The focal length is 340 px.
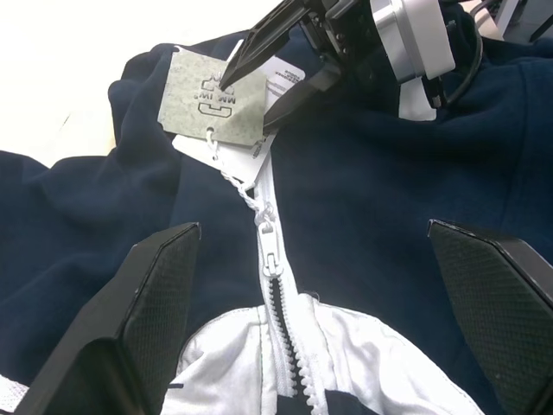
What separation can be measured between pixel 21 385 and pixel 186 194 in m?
0.116

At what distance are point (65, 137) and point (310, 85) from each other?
0.700 feet

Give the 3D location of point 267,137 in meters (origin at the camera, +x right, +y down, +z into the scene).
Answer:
(-0.006, -0.047, 0.225)

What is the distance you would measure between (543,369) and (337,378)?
86 mm

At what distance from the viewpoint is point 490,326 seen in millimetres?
74

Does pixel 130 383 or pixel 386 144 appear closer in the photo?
pixel 130 383

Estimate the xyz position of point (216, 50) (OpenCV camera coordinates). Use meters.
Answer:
(-0.049, -0.129, 0.276)

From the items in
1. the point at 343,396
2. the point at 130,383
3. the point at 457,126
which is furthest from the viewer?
the point at 457,126

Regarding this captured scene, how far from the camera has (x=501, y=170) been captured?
0.592 ft

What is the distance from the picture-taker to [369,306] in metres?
0.157

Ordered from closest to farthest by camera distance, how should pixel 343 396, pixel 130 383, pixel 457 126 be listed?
1. pixel 130 383
2. pixel 343 396
3. pixel 457 126

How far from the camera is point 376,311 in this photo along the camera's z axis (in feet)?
0.509

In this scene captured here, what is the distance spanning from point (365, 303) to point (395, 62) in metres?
0.118

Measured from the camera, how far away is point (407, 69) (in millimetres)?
168

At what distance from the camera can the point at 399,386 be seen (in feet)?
0.438

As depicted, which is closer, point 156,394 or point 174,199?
point 156,394

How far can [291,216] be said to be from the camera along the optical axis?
19.0 centimetres

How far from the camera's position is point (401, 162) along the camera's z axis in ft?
0.645

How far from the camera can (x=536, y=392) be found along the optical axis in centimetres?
6.2

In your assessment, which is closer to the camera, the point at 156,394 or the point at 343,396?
the point at 156,394

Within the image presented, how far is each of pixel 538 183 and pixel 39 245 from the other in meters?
0.279

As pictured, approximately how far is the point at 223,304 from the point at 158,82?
0.558 ft

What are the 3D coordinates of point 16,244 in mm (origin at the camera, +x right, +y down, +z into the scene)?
(-160, 22, 207)
